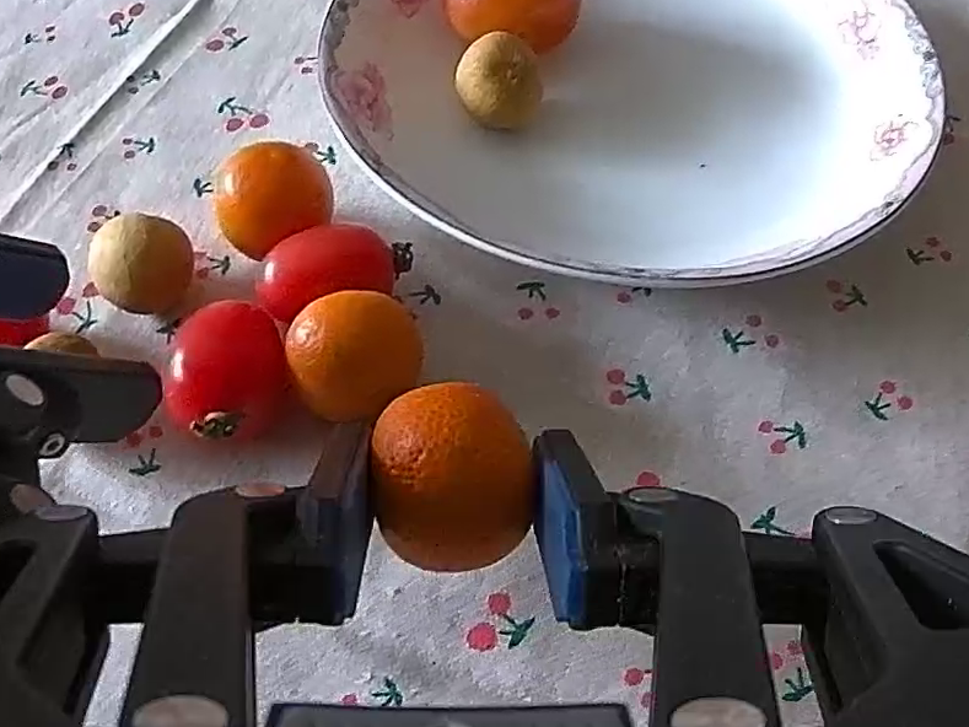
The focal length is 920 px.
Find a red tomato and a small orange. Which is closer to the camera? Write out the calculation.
Red tomato: pixel (226, 380), depth ≈ 20.1 cm
Small orange: pixel (451, 457), depth ≈ 12.9 cm
Compare the depths: 12.9 < 20.1
Closer to the camera: small orange
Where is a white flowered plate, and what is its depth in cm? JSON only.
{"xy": [744, 97], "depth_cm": 27.3}
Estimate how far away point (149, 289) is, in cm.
22.8
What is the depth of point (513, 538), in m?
0.131
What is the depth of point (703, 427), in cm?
21.3
